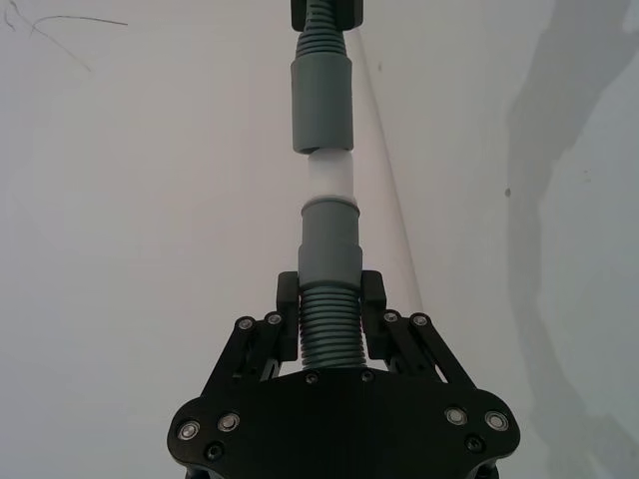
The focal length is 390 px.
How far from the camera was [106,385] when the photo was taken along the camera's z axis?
0.412 metres

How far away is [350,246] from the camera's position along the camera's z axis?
0.518ft

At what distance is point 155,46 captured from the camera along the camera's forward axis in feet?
1.695

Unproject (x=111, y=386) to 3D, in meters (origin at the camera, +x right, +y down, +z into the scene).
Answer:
(-0.219, 0.154, 0.412)

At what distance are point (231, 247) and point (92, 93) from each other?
265 millimetres

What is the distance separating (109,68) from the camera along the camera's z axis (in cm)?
50.1

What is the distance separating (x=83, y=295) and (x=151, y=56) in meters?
0.317

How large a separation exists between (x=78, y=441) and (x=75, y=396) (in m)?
0.044

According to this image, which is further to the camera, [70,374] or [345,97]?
[70,374]

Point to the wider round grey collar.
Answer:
[321, 105]

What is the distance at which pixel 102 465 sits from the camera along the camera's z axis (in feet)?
1.285

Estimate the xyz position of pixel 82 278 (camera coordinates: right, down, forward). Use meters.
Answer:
(-0.267, 0.043, 0.441)

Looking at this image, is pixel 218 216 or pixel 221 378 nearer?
pixel 221 378

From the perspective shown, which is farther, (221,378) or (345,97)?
(345,97)

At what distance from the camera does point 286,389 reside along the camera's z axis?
0.338 ft

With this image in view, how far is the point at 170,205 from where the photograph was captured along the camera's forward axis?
1.569 ft

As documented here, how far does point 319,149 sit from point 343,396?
0.103 metres

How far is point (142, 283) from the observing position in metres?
0.447
